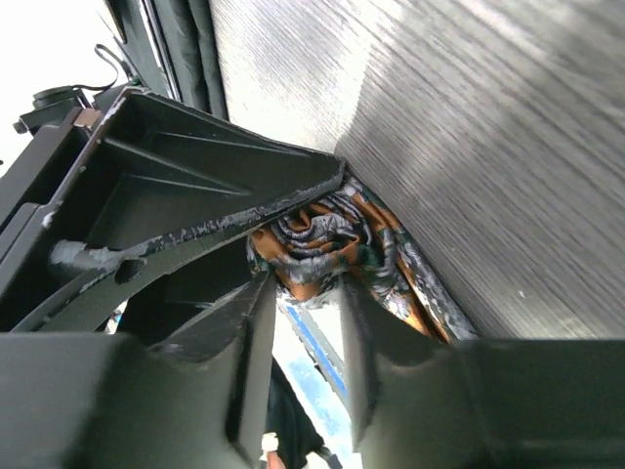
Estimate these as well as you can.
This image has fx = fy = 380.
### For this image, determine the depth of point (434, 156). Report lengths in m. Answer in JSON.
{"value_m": 0.102}

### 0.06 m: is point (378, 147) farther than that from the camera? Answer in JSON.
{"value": true}

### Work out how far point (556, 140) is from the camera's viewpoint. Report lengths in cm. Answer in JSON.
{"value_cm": 7.2}

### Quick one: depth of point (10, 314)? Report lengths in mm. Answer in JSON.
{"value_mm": 93}

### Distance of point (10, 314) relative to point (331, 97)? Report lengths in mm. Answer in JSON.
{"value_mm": 111}

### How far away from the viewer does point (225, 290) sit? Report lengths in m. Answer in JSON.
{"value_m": 0.157}

